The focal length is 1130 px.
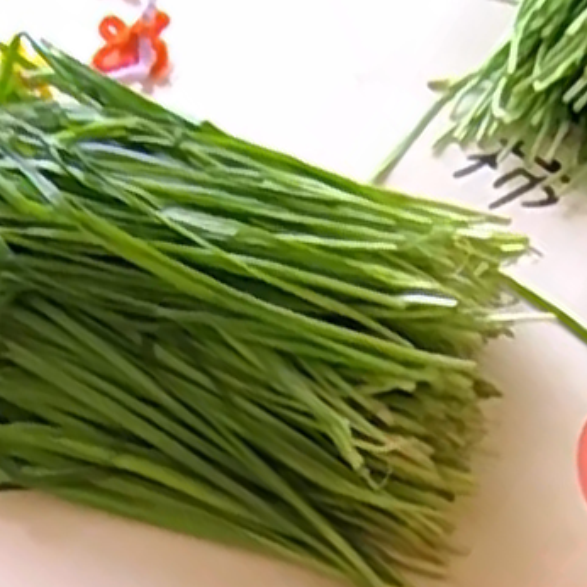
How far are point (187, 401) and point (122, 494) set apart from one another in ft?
0.14

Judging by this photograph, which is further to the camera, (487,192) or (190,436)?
(487,192)

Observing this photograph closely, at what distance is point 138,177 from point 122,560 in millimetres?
144

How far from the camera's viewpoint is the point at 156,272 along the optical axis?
40.9 centimetres

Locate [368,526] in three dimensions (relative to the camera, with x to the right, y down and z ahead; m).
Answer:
(0.027, 0.083, 0.403)

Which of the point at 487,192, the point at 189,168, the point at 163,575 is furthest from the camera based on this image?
the point at 487,192

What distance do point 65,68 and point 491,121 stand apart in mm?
207

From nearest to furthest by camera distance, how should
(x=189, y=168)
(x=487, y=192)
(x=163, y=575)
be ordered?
(x=163, y=575) < (x=189, y=168) < (x=487, y=192)

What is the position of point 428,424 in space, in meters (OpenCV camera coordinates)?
(0.047, 0.046, 0.400)

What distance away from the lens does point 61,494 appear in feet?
1.34

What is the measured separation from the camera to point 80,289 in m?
0.42

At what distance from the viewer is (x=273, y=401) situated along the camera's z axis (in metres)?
0.41

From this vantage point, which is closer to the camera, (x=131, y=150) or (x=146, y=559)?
(x=146, y=559)

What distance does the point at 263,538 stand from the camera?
15.68 inches

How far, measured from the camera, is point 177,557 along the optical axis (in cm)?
39.5

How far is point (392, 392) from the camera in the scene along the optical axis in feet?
1.29

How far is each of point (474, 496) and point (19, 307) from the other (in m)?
0.18

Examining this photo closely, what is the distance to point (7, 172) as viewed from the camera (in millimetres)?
437

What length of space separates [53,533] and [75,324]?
8.0 cm

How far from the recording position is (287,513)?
39.9cm

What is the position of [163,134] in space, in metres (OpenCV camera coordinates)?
(-0.051, -0.062, 0.441)

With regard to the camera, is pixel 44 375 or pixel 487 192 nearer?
pixel 44 375

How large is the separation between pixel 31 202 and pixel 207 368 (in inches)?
3.62
